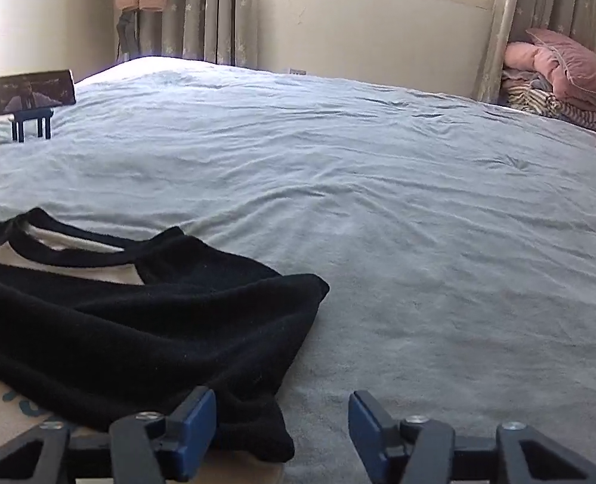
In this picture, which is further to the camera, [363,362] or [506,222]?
[506,222]

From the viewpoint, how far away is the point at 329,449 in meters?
0.20

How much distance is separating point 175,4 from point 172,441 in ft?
8.11

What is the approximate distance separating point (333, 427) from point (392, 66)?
92.26 inches

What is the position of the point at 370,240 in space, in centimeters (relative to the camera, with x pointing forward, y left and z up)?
(39.1, -6.4, 0.2)

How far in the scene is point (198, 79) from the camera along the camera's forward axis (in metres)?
1.17

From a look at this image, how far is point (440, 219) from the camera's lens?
450 mm

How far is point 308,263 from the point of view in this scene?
34.7 centimetres

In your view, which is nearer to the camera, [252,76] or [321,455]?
[321,455]

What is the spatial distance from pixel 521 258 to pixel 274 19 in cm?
221.5

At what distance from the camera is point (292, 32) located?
2235 millimetres

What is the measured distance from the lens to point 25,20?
1.49 meters

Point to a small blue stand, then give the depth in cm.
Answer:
(32, 114), 64.9 cm

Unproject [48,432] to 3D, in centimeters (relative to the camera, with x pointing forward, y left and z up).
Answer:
(7.5, 5.2, -3.8)

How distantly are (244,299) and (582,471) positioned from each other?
0.755 ft

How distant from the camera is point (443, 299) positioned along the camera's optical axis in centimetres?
32.3

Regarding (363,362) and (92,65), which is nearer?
(363,362)

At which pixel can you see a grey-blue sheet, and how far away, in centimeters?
(426, 229), 42.5 centimeters

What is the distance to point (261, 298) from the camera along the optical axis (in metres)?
0.28
